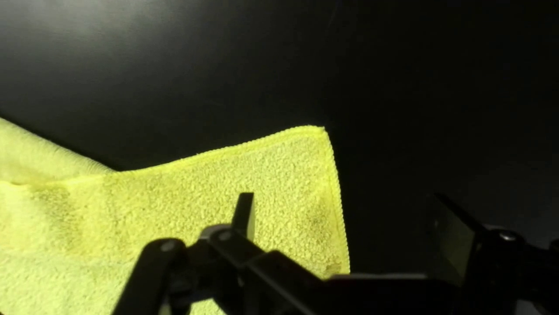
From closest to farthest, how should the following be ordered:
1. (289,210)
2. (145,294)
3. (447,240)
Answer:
1. (145,294)
2. (447,240)
3. (289,210)

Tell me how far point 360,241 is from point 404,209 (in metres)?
0.037

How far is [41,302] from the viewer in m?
0.250

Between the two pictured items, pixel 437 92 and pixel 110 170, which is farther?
pixel 110 170

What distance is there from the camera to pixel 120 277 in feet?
0.773

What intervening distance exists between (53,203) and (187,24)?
15.8cm

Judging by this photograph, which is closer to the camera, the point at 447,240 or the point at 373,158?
the point at 447,240

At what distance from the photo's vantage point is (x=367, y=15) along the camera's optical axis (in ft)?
0.598

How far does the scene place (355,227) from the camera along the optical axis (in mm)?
218

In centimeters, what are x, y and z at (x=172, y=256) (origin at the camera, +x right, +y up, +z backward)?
(-3.4, -3.1, -10.2)

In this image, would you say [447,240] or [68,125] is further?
[68,125]

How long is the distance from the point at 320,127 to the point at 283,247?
0.085m

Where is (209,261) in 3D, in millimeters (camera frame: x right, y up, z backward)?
(-25, -35, -111)

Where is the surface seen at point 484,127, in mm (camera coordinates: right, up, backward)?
(120, 19, -190)

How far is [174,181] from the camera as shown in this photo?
22.2 cm

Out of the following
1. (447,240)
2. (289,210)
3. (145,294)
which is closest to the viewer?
(145,294)

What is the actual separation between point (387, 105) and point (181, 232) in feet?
0.527

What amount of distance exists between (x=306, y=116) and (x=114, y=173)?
0.141 m

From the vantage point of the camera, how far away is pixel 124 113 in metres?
0.218

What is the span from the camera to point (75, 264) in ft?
0.784

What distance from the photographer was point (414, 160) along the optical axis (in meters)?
0.200

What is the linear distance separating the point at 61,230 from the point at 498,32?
0.308 meters

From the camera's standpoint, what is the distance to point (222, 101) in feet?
0.678
